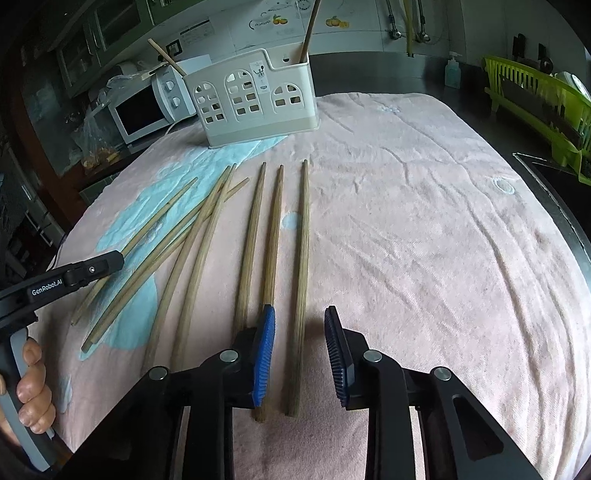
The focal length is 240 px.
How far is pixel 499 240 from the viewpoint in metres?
0.136

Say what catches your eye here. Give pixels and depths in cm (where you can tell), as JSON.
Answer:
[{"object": "soap bottle", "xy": [452, 71]}, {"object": "holder", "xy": [256, 100], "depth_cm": 30.2}, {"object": "green dish rack", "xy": [547, 107]}]

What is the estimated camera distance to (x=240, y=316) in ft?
0.460

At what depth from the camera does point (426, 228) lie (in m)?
0.162

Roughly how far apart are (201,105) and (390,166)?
30.3 cm

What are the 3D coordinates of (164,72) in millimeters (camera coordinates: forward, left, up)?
(606, 481, 626)

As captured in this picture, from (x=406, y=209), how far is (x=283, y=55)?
12.20 inches

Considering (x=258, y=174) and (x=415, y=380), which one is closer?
(x=415, y=380)

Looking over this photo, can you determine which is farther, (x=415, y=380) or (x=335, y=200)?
(x=335, y=200)

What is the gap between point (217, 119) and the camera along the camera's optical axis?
33.4 cm

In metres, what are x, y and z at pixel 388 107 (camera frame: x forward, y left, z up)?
(0.376, -0.175, 0.256)

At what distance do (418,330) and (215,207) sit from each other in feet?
0.681

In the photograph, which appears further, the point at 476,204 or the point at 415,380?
the point at 476,204

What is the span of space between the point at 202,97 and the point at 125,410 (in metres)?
0.394

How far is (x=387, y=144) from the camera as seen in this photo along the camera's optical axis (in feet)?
0.856

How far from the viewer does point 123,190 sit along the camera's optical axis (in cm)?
36.9

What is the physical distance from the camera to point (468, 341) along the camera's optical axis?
9.8cm

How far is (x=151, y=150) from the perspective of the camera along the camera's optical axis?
1.744 ft
